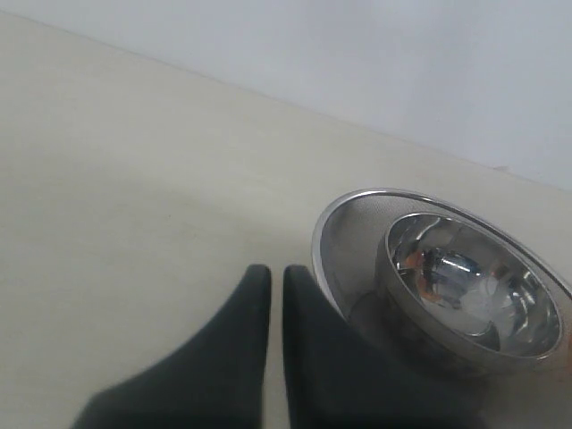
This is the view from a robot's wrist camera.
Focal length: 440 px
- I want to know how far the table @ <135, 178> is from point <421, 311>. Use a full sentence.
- The Euclidean distance from the table @ <135, 178> to point <421, 311> measures 28.6 centimetres.
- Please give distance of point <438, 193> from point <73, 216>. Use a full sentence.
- Measured in 3D, the distance from point <438, 193> to point <73, 216> is 42.8 centimetres.
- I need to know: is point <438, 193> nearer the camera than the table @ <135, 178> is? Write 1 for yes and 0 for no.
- 0
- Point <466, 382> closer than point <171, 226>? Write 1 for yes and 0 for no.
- 1
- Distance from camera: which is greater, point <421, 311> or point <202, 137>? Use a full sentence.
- Seen from the camera, of point <421, 311> and point <202, 137> the further one is point <202, 137>.
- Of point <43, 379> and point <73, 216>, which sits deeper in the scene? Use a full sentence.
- Of point <43, 379> and point <73, 216>, the one sitting further away is point <73, 216>.
